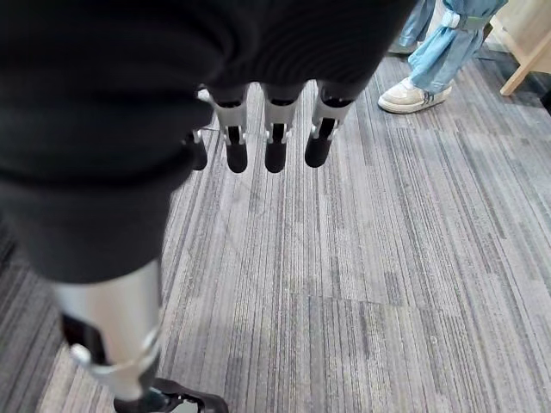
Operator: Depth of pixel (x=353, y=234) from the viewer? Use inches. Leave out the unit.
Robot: 24.0
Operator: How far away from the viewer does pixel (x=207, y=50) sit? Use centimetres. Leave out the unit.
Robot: 5.6
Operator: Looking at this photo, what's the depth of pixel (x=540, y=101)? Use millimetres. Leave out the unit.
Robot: 931
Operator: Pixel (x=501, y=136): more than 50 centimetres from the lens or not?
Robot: Yes.
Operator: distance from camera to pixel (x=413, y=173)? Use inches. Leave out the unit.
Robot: 29.4
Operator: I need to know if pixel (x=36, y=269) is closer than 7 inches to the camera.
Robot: Yes.
